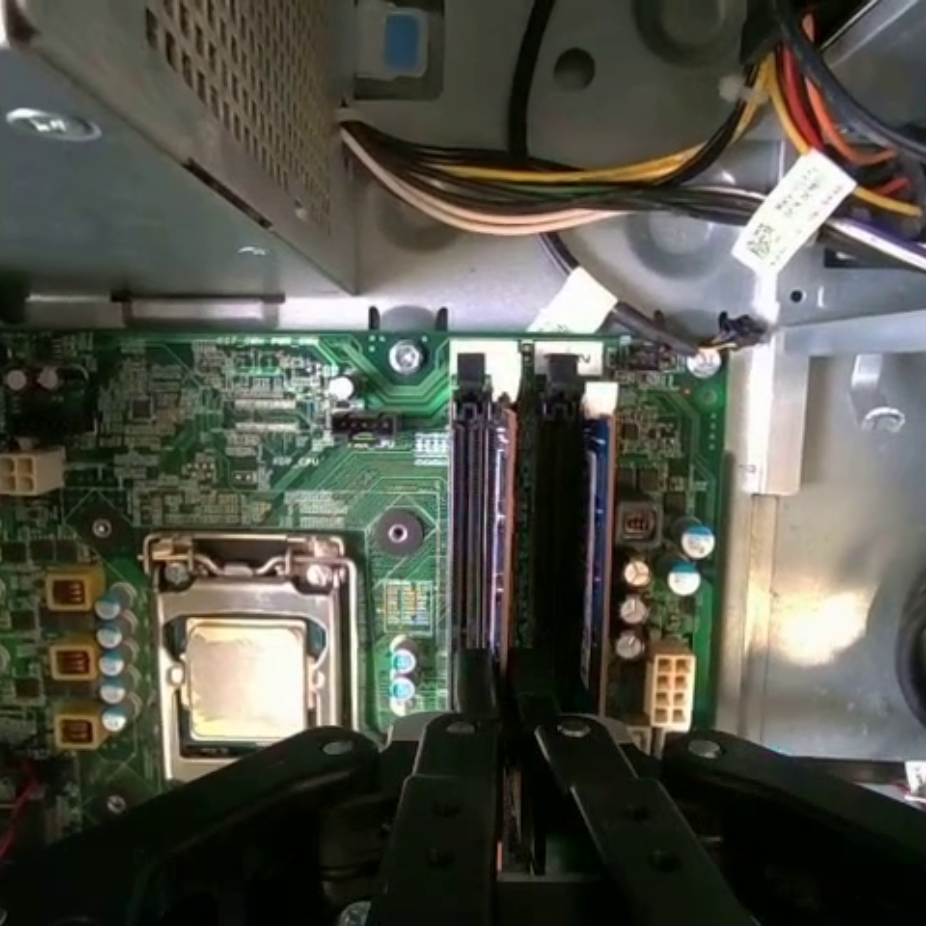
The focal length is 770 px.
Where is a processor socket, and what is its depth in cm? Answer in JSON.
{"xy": [255, 608], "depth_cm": 19.0}
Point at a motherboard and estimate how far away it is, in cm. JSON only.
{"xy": [130, 558], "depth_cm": 19.3}
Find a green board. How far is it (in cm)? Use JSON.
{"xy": [186, 433], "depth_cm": 18.8}
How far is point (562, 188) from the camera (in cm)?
17.9
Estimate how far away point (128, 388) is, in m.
0.187
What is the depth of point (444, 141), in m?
0.187
